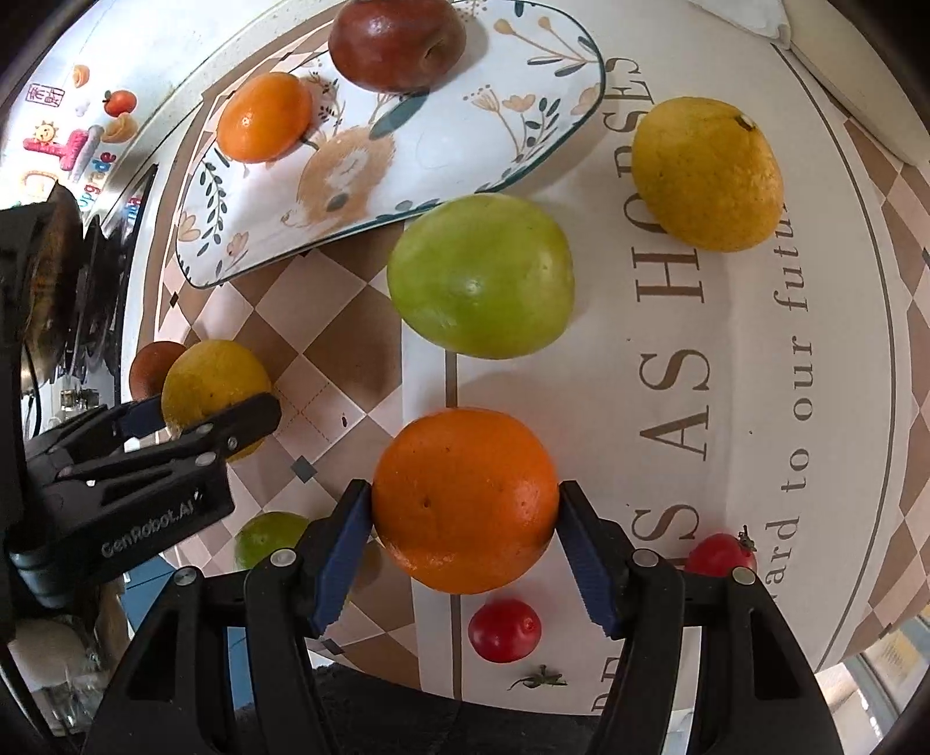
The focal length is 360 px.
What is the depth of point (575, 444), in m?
0.13
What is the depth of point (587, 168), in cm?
12.2
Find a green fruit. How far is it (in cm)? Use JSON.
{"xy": [479, 273], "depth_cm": 9.1}
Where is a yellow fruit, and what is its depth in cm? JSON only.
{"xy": [705, 169], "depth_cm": 6.8}
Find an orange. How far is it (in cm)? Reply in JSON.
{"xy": [466, 486], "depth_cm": 9.3}
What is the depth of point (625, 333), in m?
0.12
